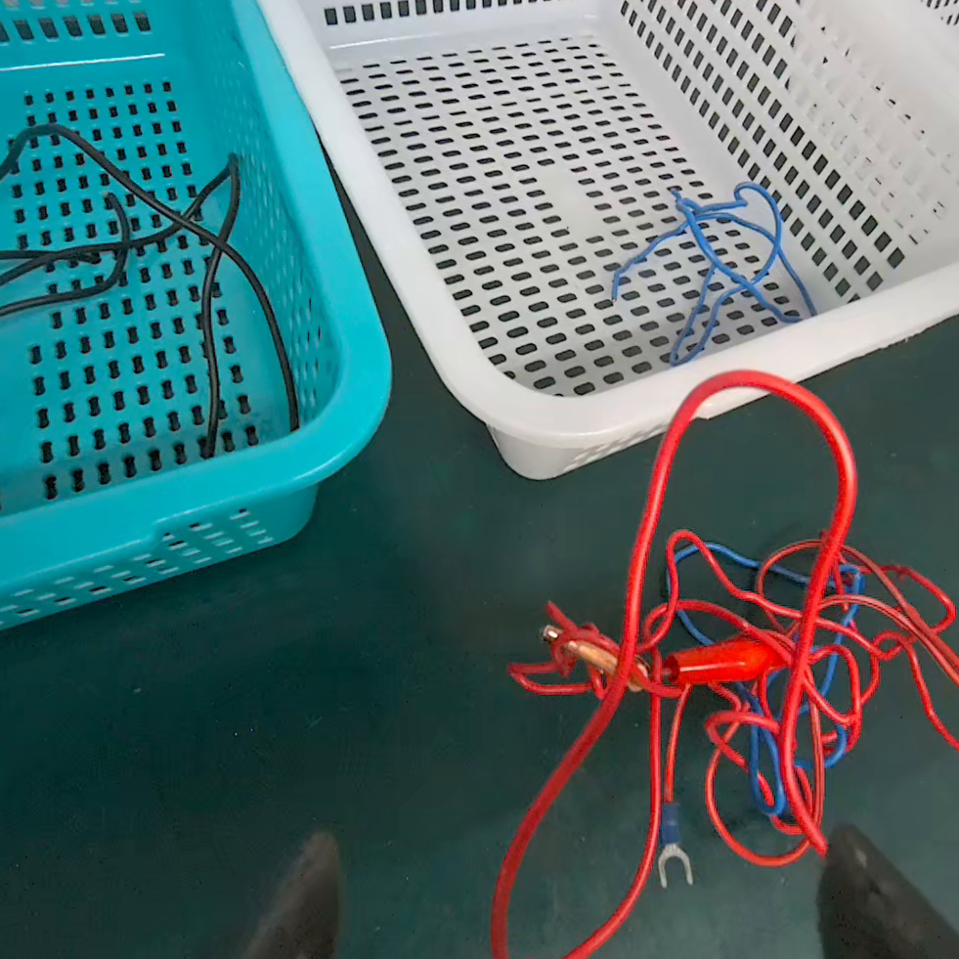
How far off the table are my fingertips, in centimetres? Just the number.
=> 14.7
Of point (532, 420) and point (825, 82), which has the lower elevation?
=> point (825, 82)
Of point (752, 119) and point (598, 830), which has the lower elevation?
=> point (598, 830)
